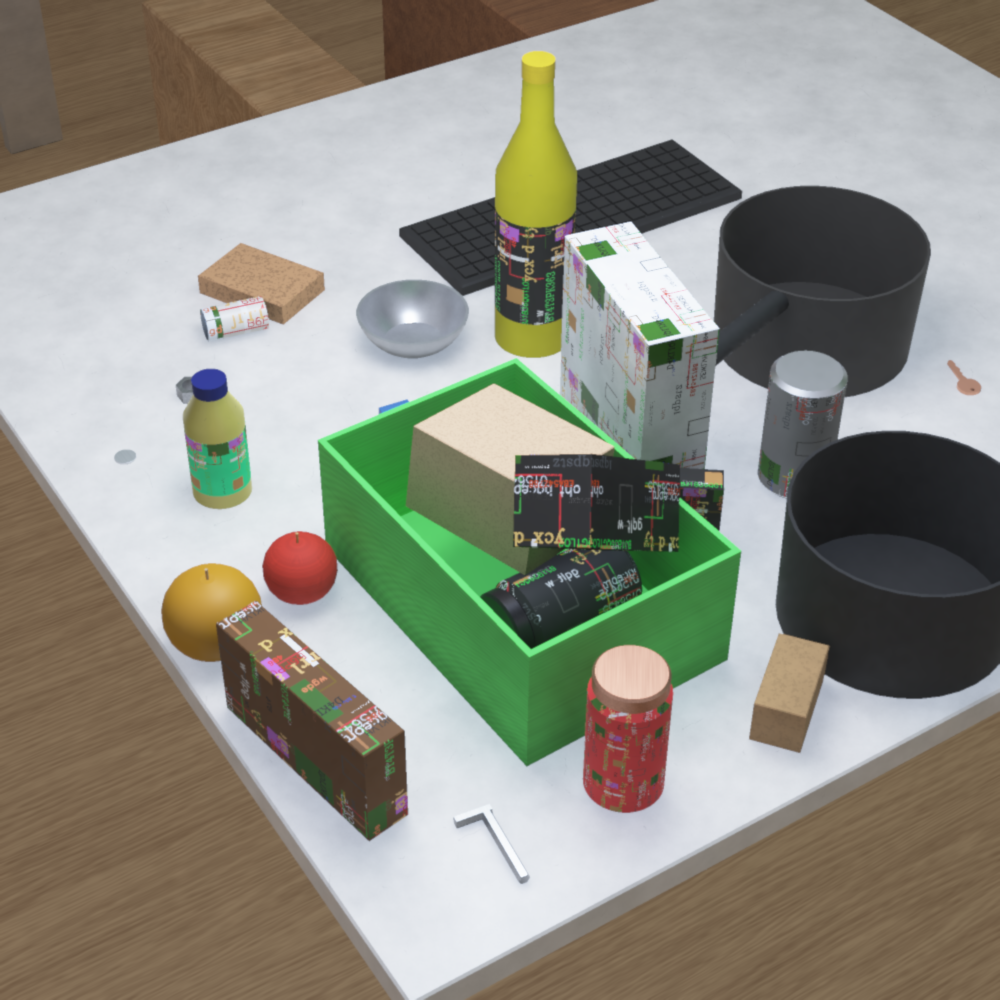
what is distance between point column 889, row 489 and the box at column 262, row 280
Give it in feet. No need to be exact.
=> Roughly 2 ft.
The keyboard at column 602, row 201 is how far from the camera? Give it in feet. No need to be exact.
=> Roughly 6 ft.
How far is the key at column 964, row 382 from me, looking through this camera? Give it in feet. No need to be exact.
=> Roughly 6 ft.
